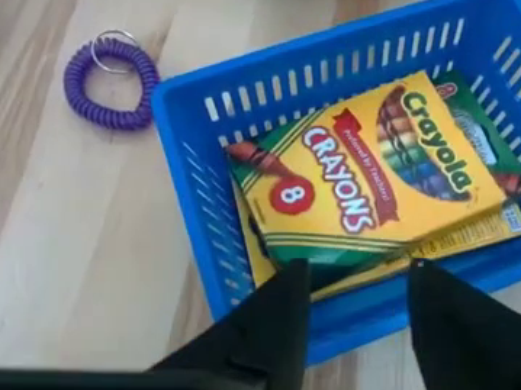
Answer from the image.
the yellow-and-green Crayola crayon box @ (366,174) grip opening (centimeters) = 9.4
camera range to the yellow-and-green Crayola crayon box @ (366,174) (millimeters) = 194
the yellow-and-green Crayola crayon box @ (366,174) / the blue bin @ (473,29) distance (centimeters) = 8.1
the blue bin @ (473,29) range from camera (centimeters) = 20.5
